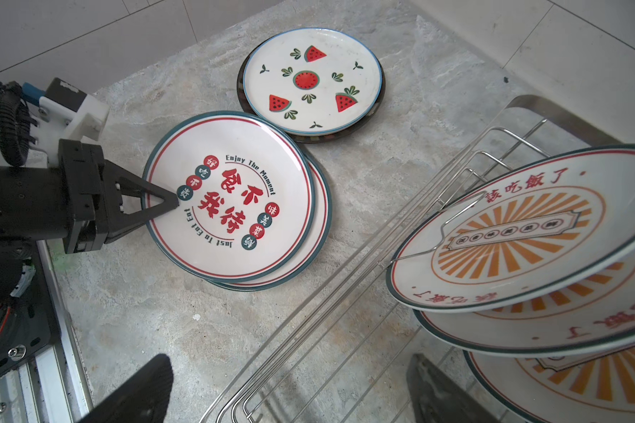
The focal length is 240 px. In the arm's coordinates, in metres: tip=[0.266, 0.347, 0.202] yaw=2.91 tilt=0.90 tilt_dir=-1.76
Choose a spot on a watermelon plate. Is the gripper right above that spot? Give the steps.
Watermelon plate: at (311, 80)
Spot straight below the gripper: (287, 357)
Offset right in the picture ≈ 0.042 m
Offset up in the picture ≈ 0.364 m
Picture right, in the arm's axes = (cos(yaw), sin(yaw)) = (cos(2.91), sin(2.91)) = (-0.973, 0.230)
Picture up, in the arm's axes = (-sin(yaw), cos(yaw)) = (-0.230, -0.973)
Move = offset right × picture right + offset up × picture up = 0.042 × (-0.973, 0.230) + 0.364 × (-0.230, -0.973) = (-0.125, -0.345) m
Goal = tip + move = (0.266, 0.347) + (-0.125, -0.345) = (0.141, 0.002) m
Distance to move = √((-0.125)² + (-0.345)²) = 0.367 m
Lined up (within 0.02 m)? 0.367 ≥ 0.02, so no
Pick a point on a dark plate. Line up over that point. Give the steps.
Dark plate: at (323, 137)
Spot straight below the gripper: (287, 357)
Offset right in the picture ≈ 0.054 m
Offset up in the picture ≈ 0.252 m
Picture right, in the arm's axes = (cos(yaw), sin(yaw)) = (cos(2.91), sin(2.91)) = (-0.973, 0.230)
Picture up, in the arm's axes = (-sin(yaw), cos(yaw)) = (-0.230, -0.973)
Move = offset right × picture right + offset up × picture up = 0.054 × (-0.973, 0.230) + 0.252 × (-0.230, -0.973) = (-0.111, -0.233) m
Goal = tip + move = (0.266, 0.347) + (-0.111, -0.233) = (0.155, 0.114) m
Distance to move = √((-0.111)² + (-0.233)²) = 0.258 m
Lined up before the move (within 0.02 m)? 0.258 ≥ 0.02, so no
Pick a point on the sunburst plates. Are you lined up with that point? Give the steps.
Sunburst plates: at (517, 230)
Spot straight below the gripper: (287, 357)
Offset right in the picture ≈ 0.181 m
Offset up in the picture ≈ 0.085 m
Picture right, in the arm's axes = (cos(yaw), sin(yaw)) = (cos(2.91), sin(2.91)) = (-0.973, 0.230)
Picture up, in the arm's axes = (-sin(yaw), cos(yaw)) = (-0.230, -0.973)
Move = offset right × picture right + offset up × picture up = 0.181 × (-0.973, 0.230) + 0.085 × (-0.230, -0.973) = (-0.196, -0.041) m
Goal = tip + move = (0.266, 0.347) + (-0.196, -0.041) = (0.070, 0.306) m
Distance to move = √((-0.196)² + (-0.041)²) = 0.200 m
Lined up (within 0.02 m)? 0.200 ≥ 0.02, so no
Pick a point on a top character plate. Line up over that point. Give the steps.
Top character plate: at (229, 197)
Spot straight below the gripper: (287, 357)
Offset right in the picture ≈ -0.072 m
Offset up in the picture ≈ 0.171 m
Picture right, in the arm's axes = (cos(yaw), sin(yaw)) = (cos(2.91), sin(2.91)) = (-0.973, 0.230)
Picture up, in the arm's axes = (-sin(yaw), cos(yaw)) = (-0.230, -0.973)
Move = offset right × picture right + offset up × picture up = -0.072 × (-0.973, 0.230) + 0.171 × (-0.230, -0.973) = (0.031, -0.183) m
Goal = tip + move = (0.266, 0.347) + (0.031, -0.183) = (0.297, 0.164) m
Distance to move = √(0.031² + (-0.183)²) = 0.186 m
Lined up before the move (within 0.02 m)? 0.186 ≥ 0.02, so no
